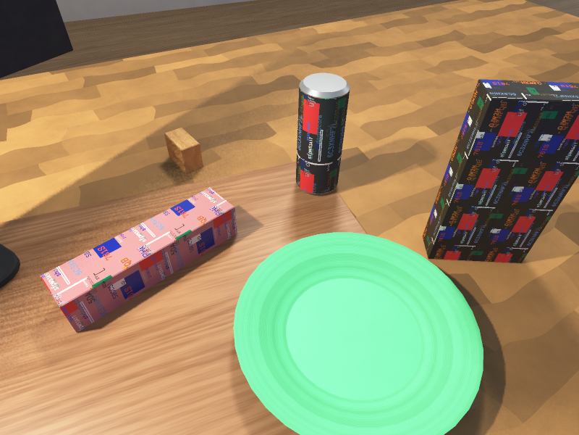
the can at (x=320, y=131) depth beyond the plate at (x=357, y=338)	0.078m
camera-nearest of the surface at (x=470, y=108) and the surface at (x=173, y=258)	The surface at (x=470, y=108)
the surface at (x=289, y=314) depth value	0.362m
